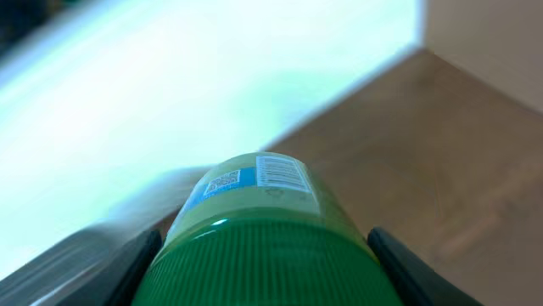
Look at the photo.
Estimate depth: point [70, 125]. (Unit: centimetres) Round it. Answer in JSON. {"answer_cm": 39}
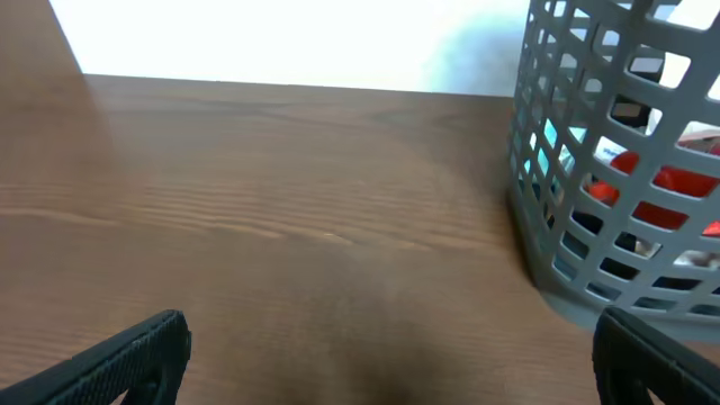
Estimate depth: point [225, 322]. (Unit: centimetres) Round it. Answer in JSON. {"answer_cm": 27}
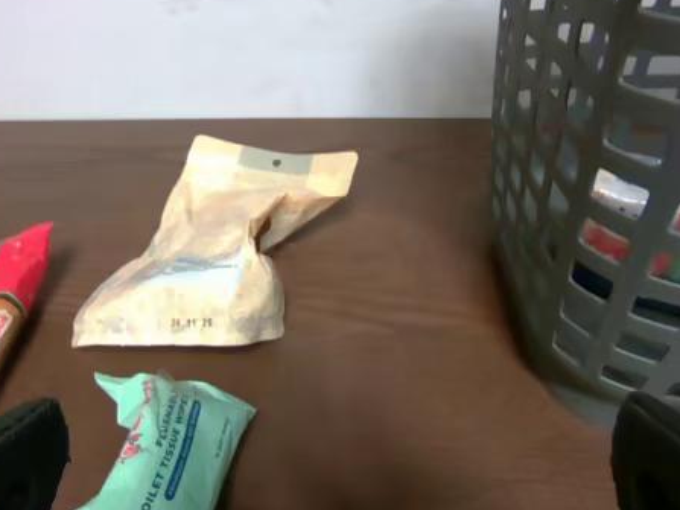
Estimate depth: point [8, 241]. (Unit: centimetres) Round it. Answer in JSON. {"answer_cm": 33}
